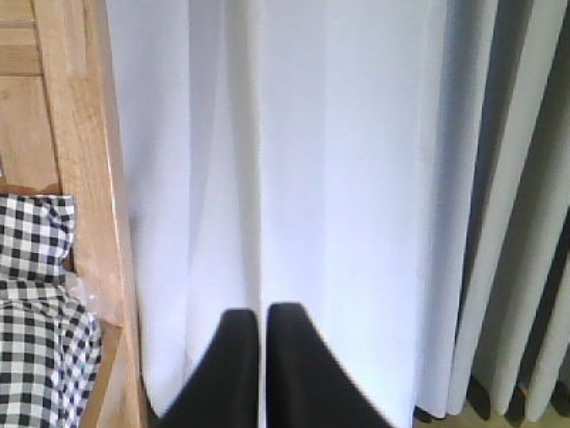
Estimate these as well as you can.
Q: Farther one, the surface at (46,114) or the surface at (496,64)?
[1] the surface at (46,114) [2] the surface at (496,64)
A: 2
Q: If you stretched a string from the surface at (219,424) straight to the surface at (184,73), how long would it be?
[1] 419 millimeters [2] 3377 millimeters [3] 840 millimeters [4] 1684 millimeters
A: 3
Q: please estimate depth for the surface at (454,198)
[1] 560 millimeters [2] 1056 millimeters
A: 2
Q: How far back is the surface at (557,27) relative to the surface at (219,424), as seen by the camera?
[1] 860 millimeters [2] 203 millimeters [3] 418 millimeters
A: 1
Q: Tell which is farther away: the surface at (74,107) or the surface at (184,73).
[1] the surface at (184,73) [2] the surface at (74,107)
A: 1
